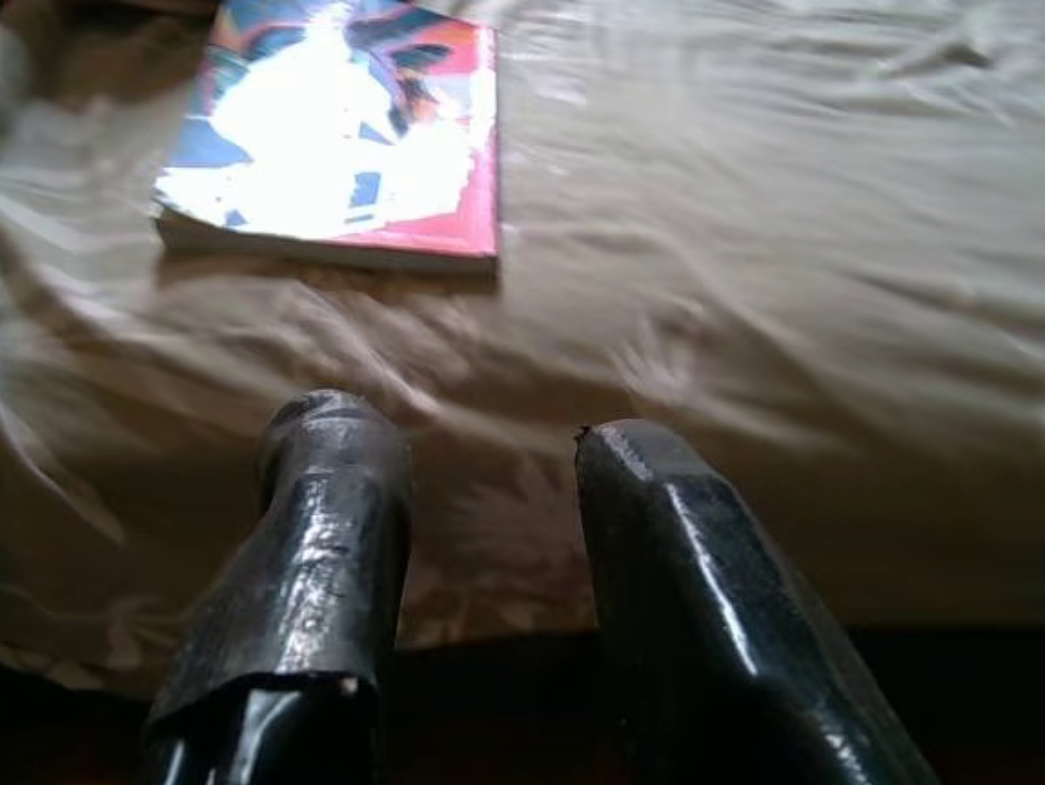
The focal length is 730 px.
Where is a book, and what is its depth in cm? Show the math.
Location: (337, 137)
Opposite edges: (180, 128), (495, 137)
Size in the image = √((495 − 180)² + (137 − 128)²) = 315 px
True size ≈ 15.9 cm
Depth = focal length × true size ÷ size in the image = 730 × 15.9 ÷ 315 = 36.8 cm
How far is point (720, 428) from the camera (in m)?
0.324
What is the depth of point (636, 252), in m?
0.351
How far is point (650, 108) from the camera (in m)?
0.430
